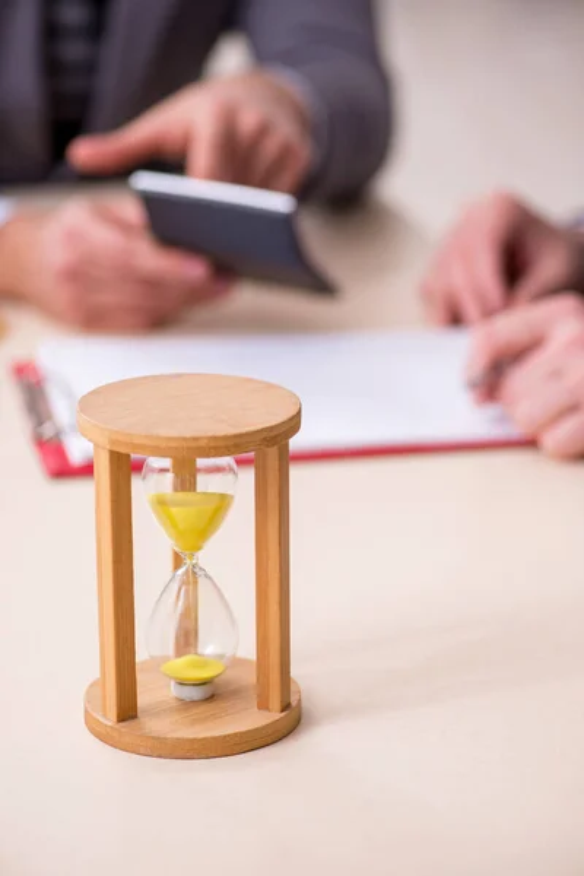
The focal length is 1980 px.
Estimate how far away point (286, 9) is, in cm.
178.7
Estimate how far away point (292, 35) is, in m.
1.744
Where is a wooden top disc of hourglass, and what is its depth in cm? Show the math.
Pixel: (189, 415)
Edge pixels: (78, 415), (300, 415)
Apparent size = 300 - 78 = 222 px
Real size ≈ 8.8 cm
Depth = focal length × real size / apparent size = 1980 × 8.8 / 222 = 78.5 cm
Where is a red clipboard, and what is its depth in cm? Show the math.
Pixel: (64, 467)
Edge pixels: (29, 419), (529, 446)
Apparent size = √((529 - 29)² + (446 - 419)²) = 501 px
Real size ≈ 27.3 cm
Depth = focal length × real size / apparent size = 1980 × 27.3 / 501 = 107.9 cm
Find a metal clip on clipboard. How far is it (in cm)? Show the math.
Pixel: (38, 406)
Edge pixels: (24, 368), (51, 440)
Apparent size = √((51 - 24)² + (440 - 368)²) = 77 px
Real size ≈ 4.4 cm
Depth = focal length × real size / apparent size = 1980 × 4.4 / 77 = 113.1 cm
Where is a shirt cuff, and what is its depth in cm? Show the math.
Pixel: (311, 111)
Edge pixels: (291, 67), (323, 159)
Apparent size = √((323 - 291)² + (159 - 67)²) = 97 px
Real size ≈ 7.7 cm
Depth = focal length × real size / apparent size = 1980 × 7.7 / 97 = 157.2 cm
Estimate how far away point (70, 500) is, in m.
1.006
